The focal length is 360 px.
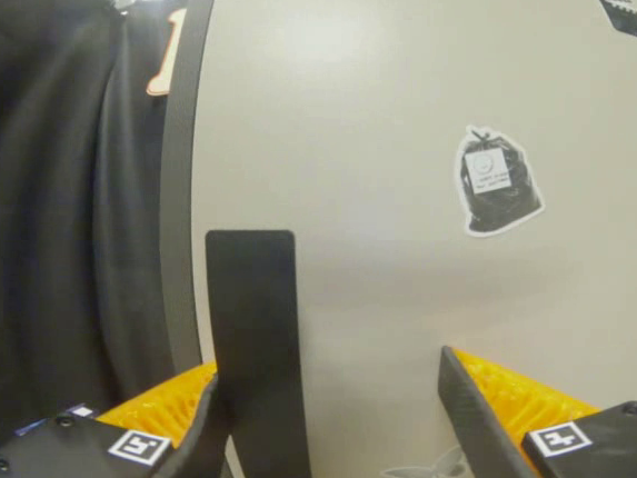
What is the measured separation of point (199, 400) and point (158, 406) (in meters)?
0.015

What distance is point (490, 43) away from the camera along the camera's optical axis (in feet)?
0.459

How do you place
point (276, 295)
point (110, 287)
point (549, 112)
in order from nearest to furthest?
point (276, 295) → point (549, 112) → point (110, 287)

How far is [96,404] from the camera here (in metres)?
0.665

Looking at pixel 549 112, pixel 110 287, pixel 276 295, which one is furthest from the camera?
pixel 110 287

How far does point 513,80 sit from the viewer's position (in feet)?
0.461

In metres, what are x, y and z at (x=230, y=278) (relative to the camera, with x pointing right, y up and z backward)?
(-0.028, -0.015, -0.115)

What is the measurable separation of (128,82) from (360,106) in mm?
876

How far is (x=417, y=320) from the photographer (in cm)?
14.9

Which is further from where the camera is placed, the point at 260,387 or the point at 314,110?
the point at 314,110

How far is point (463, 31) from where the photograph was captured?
0.140 meters

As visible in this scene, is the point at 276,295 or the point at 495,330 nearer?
the point at 276,295

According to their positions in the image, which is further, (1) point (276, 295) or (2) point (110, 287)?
(2) point (110, 287)

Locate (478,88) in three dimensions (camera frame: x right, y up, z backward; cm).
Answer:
(7.3, 7.9, -14.2)

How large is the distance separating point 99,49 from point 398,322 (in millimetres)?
1037

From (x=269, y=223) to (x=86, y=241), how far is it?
31.00 inches

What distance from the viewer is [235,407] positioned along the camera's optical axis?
118 millimetres

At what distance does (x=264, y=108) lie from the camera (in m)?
0.148

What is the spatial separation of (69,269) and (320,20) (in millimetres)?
810

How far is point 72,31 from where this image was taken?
0.595m

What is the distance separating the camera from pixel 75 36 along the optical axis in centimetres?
61.0

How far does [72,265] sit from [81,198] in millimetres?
178

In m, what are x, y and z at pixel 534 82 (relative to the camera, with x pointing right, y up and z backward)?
(0.105, 0.086, -0.140)
